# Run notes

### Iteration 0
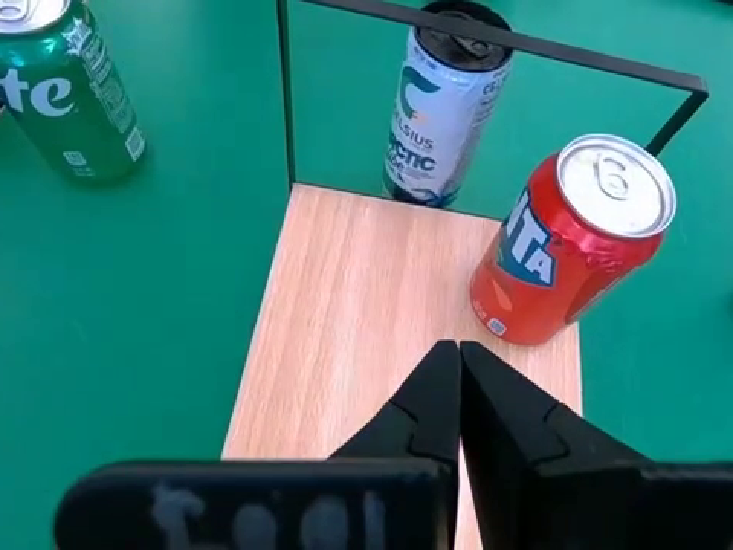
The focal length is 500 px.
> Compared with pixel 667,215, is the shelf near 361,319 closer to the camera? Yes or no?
no
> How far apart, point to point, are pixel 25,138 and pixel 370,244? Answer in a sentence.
It comes to 26.8 centimeters.
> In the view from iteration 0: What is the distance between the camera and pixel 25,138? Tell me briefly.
Close to 38.0 centimeters.
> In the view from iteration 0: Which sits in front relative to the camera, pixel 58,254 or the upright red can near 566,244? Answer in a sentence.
The nearer one is the upright red can near 566,244.

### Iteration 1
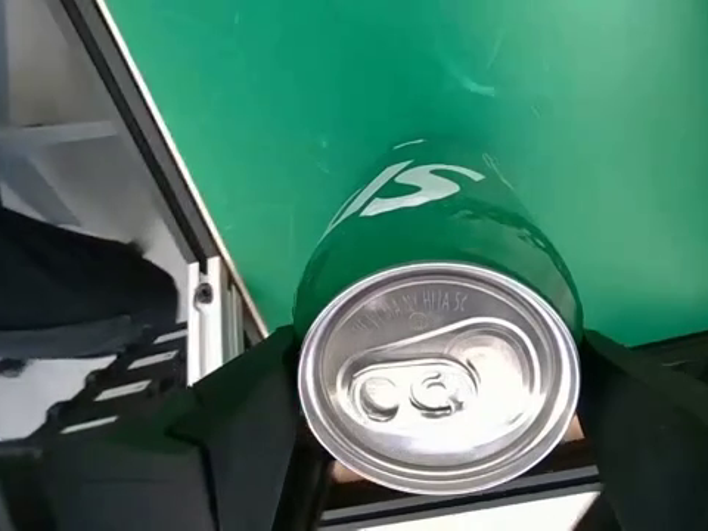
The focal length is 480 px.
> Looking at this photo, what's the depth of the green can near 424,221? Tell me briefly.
9.7 centimeters.
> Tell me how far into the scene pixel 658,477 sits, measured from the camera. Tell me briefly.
Roughly 7.2 centimeters.
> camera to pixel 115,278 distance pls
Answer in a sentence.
It's roughly 72.0 centimeters from the lens.

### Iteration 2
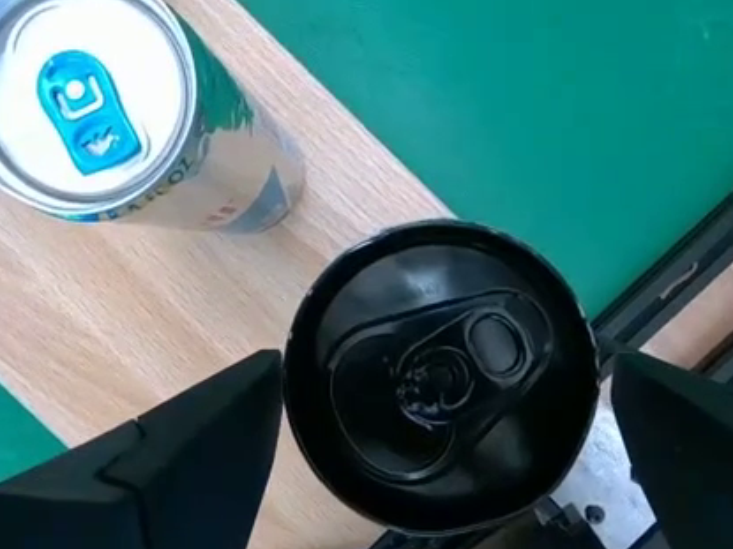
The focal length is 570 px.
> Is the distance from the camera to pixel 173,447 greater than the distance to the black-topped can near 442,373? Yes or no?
no
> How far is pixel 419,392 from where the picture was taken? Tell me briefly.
Close to 10.3 centimeters.

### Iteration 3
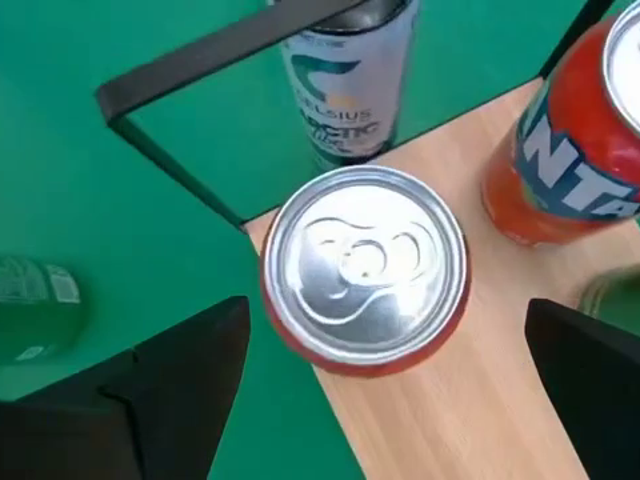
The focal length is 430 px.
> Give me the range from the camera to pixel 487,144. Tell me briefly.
24.0 centimeters.
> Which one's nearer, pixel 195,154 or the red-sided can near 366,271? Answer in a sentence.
The red-sided can near 366,271 is closer.
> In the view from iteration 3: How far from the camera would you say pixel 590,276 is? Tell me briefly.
Around 22.1 centimeters.
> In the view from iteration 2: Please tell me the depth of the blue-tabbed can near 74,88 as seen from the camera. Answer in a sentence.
The blue-tabbed can near 74,88 sits about 12.4 centimeters away.
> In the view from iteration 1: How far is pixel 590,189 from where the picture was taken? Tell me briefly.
20.8 centimeters.
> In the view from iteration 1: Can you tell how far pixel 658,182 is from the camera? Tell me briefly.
Approximately 20.1 centimeters.
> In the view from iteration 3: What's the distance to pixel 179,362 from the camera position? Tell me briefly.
7.3 centimeters or so.
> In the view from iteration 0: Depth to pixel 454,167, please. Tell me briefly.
30.4 centimeters, roughly.
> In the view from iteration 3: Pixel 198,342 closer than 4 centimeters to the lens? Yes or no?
no
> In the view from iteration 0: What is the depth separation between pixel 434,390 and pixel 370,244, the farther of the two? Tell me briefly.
Just about 23.7 centimeters.
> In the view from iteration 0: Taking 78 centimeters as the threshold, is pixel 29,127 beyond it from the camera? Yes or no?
no
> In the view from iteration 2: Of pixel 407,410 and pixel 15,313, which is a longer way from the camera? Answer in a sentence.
That would be pixel 15,313.
